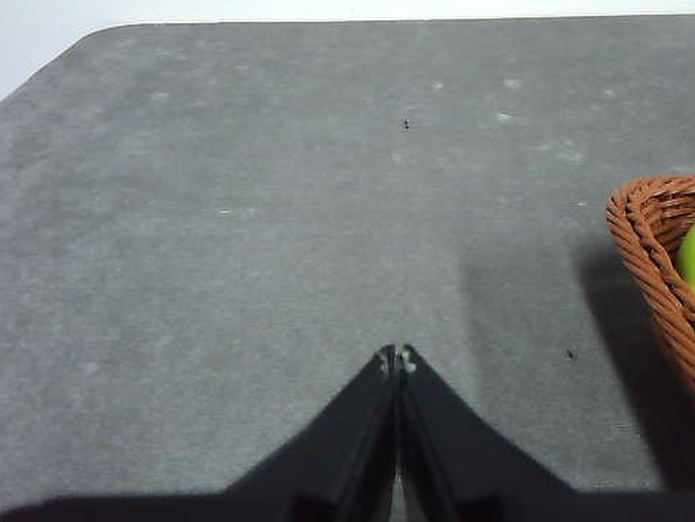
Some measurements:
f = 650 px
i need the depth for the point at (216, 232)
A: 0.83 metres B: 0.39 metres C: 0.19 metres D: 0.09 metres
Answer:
B
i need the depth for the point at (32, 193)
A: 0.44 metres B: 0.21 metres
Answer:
A
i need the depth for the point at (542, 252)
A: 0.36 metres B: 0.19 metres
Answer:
A
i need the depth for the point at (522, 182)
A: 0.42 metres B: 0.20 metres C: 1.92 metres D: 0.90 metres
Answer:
A
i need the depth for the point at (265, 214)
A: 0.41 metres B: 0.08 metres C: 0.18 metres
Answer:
A
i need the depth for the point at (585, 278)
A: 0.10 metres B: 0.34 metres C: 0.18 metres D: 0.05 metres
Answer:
B
